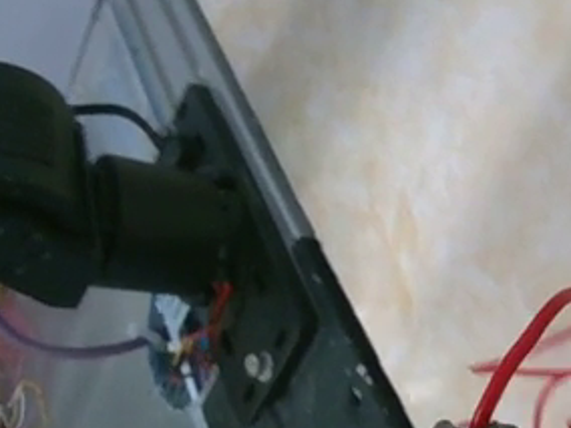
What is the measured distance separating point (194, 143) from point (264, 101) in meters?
0.06

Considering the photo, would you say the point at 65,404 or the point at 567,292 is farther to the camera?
the point at 65,404

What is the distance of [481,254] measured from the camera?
29.9cm

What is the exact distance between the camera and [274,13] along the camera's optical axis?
46.6cm

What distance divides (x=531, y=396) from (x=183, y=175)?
0.23 meters

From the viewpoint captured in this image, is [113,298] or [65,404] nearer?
[113,298]

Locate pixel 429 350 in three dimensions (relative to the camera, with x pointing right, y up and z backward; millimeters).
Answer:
(52, -50, -316)

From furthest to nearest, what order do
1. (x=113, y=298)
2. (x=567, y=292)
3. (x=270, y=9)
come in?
1. (x=113, y=298)
2. (x=270, y=9)
3. (x=567, y=292)

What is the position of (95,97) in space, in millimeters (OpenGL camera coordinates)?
(-129, 80, -687)

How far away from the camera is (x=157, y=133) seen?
1.772 ft

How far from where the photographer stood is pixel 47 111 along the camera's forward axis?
40.4 centimetres

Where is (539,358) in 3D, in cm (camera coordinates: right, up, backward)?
(8.0, -4.5, -26.6)

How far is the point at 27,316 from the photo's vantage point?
741 mm

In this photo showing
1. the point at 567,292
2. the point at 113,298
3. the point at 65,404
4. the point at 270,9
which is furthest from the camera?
the point at 65,404

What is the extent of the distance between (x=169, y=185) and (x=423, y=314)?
0.521 ft

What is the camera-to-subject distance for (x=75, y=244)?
0.40 m

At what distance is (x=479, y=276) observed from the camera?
0.30m

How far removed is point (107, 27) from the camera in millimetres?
681

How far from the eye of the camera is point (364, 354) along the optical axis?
0.35 m

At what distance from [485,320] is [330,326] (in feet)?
0.32

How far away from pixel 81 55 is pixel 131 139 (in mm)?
150

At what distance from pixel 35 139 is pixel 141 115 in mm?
210
